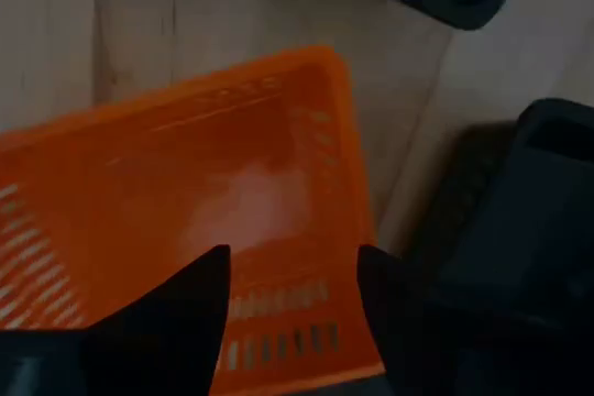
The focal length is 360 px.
Query: How big is the gap between the gripper tips and the orange basket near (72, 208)? Answer in centimeters. Just the number.
Result: 12.1
